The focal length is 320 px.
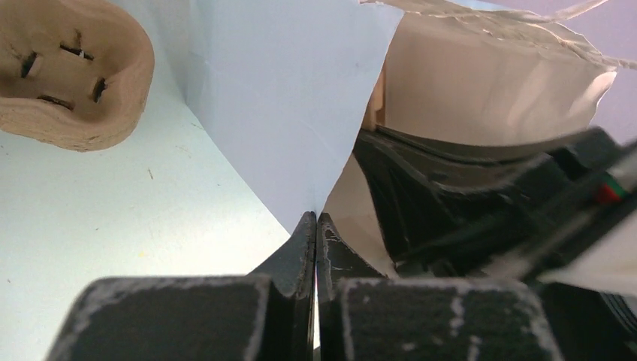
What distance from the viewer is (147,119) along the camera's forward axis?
310 millimetres

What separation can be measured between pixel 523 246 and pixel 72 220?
320 mm

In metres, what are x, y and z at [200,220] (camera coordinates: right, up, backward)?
(-0.121, -0.039, -0.326)

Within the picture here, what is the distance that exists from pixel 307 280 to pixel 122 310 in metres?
0.050

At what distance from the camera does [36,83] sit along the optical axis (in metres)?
0.237

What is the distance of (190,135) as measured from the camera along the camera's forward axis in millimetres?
330

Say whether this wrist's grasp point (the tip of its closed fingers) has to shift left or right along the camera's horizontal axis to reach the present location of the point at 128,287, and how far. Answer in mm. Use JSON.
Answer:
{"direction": "left", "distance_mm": 18}

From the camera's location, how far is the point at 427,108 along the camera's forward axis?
12.86 inches

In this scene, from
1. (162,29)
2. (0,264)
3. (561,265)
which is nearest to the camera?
(561,265)

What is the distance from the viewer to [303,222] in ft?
0.420

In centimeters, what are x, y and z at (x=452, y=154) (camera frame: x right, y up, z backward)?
(6.1, 1.3, -14.9)

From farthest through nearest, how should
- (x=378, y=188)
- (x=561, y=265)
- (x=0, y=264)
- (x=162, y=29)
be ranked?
(x=162, y=29), (x=0, y=264), (x=378, y=188), (x=561, y=265)

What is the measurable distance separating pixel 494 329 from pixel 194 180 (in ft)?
1.084

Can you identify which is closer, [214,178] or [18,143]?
[18,143]

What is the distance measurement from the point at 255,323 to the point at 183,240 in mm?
314

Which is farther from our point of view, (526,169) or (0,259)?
(0,259)

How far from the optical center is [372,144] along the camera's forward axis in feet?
0.572

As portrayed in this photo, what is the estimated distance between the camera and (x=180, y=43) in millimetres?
335

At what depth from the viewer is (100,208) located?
0.920 feet

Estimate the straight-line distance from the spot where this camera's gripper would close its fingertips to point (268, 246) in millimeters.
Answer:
228

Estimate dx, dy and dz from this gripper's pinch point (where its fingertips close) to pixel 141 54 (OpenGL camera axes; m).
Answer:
(-0.135, 0.115, -0.095)

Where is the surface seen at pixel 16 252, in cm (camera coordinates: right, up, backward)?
(-23.5, -5.5, -24.7)

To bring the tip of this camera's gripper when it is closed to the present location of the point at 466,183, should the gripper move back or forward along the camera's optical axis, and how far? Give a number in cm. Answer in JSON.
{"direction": "back", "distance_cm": 3.1}

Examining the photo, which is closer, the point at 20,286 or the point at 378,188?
the point at 378,188

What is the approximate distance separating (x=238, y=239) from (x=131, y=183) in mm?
117

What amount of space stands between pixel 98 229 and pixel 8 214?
0.193 ft

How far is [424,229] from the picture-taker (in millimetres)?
148
